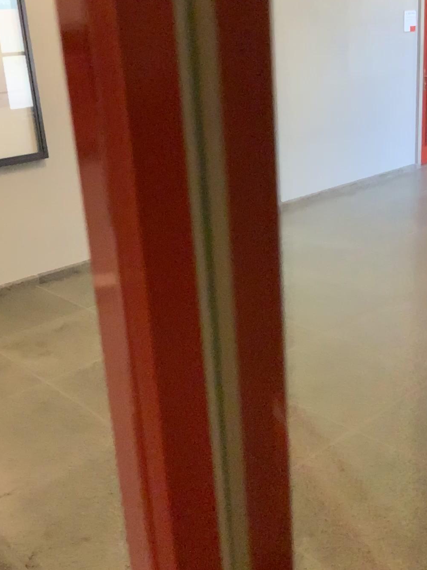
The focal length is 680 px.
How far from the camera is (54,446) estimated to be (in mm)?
2857

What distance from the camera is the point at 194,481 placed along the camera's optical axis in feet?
0.90

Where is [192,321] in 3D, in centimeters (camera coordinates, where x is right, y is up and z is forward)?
(-1, -1, 25)

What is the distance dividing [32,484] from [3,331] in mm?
1620

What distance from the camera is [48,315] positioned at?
425 centimetres

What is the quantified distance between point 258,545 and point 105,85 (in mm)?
209

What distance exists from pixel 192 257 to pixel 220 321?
31 mm

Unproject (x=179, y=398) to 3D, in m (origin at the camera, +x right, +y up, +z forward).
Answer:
(-0.01, -0.04, 0.26)

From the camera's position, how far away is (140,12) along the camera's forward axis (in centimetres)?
21

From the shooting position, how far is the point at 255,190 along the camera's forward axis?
0.23 m

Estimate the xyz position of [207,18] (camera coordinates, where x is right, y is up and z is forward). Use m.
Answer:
(0.00, 0.09, 0.23)

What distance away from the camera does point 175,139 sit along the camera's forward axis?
22 cm

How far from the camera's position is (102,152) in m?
0.32

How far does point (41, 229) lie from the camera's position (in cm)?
479

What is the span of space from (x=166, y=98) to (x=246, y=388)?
0.12m

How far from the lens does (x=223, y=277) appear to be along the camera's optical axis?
0.26 meters
